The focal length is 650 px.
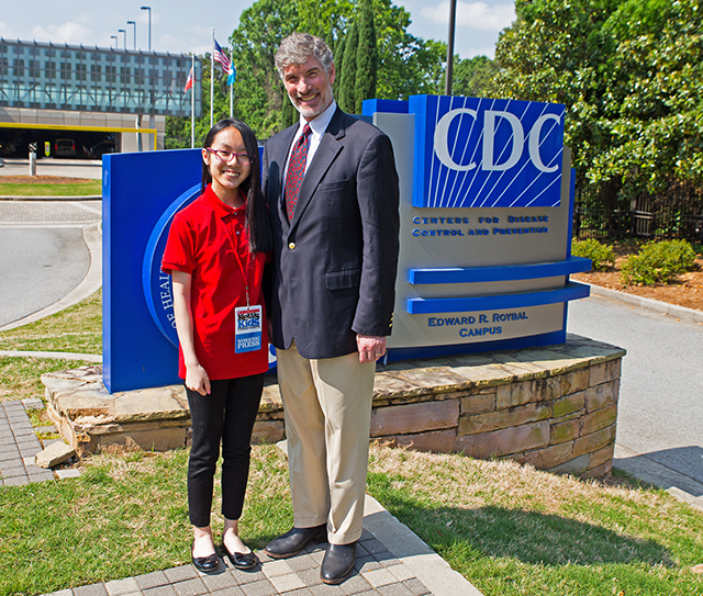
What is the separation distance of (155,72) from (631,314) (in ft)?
148

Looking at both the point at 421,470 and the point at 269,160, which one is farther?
the point at 421,470

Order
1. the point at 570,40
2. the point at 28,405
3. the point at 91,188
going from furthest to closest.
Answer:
the point at 91,188
the point at 570,40
the point at 28,405

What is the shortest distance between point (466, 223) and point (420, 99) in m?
0.95

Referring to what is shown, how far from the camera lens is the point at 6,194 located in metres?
24.9

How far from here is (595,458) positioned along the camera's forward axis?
5535 mm

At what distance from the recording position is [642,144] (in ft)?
48.2

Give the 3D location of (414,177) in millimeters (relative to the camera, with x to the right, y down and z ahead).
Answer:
(445, -852, 4617)

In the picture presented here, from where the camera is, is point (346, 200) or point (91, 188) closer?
point (346, 200)

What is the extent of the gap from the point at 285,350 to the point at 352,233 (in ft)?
1.89

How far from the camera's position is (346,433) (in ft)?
8.94

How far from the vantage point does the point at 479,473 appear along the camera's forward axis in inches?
163

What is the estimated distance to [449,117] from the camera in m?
4.61

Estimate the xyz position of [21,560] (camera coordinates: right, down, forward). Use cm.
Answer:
(-135, 107, 267)

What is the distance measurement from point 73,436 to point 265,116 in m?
59.9

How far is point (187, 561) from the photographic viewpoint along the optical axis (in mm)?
2736

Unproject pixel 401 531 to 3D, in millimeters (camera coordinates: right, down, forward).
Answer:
(234, 1095, 3064)

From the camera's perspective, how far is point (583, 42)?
661 inches

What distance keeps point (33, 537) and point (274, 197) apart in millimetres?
1811

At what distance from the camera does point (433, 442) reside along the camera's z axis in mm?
4508

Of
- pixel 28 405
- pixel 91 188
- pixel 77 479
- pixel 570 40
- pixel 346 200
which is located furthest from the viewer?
pixel 91 188

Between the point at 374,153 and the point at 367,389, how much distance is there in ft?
3.20
